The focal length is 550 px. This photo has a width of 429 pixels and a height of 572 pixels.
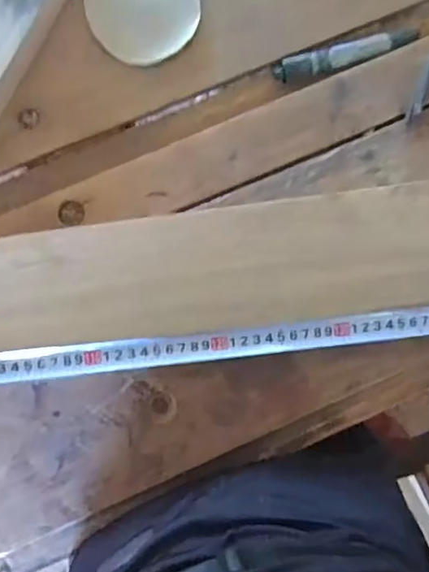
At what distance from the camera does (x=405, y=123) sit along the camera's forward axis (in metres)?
0.492

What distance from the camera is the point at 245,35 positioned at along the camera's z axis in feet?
1.597

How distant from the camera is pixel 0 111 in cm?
46.3

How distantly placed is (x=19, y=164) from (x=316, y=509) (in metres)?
0.381

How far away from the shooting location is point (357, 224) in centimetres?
44.7

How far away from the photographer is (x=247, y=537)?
391mm

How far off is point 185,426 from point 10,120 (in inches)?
11.82

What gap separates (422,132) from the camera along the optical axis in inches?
19.47

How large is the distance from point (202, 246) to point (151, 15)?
207mm

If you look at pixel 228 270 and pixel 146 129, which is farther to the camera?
pixel 146 129

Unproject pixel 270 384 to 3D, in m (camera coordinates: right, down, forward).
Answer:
(0.048, 0.087, 0.475)

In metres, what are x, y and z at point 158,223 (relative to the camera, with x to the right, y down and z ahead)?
(-0.044, -0.048, 0.440)

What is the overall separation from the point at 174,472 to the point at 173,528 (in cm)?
7.1

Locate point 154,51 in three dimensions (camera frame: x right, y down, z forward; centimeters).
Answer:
(-5.1, -19.9, 48.3)

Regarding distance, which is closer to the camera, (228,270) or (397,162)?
(228,270)

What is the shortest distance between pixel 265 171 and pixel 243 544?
0.304 meters

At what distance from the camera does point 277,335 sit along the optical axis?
440mm

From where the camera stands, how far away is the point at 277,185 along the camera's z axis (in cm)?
48.8

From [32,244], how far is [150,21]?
21.8 cm

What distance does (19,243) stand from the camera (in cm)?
42.7
